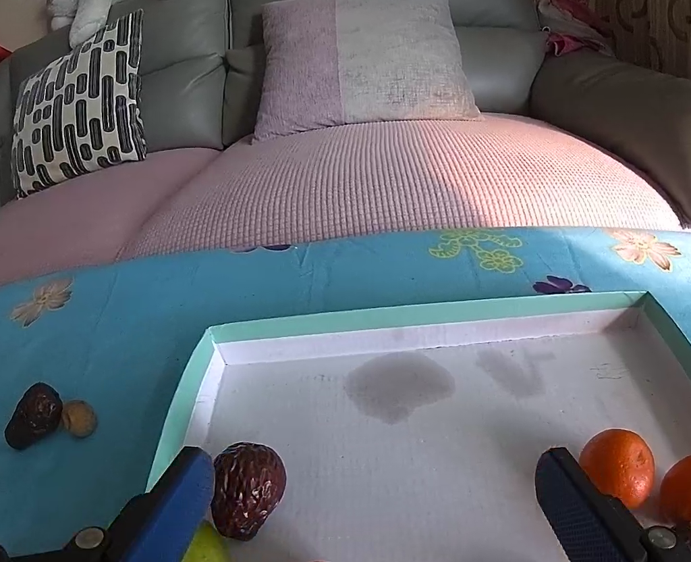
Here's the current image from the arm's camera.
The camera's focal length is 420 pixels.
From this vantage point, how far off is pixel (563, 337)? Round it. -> 24 cm
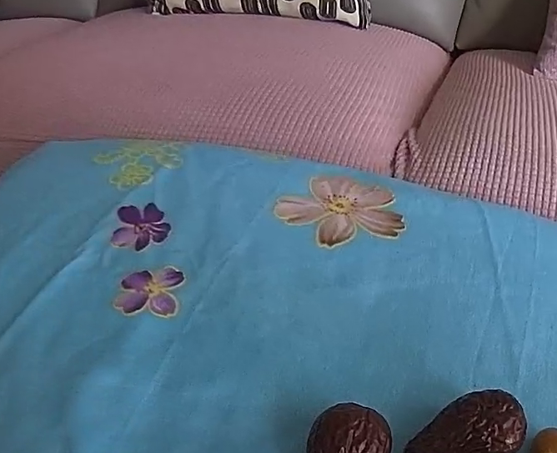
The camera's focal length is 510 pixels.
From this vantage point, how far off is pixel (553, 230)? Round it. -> 33 cm
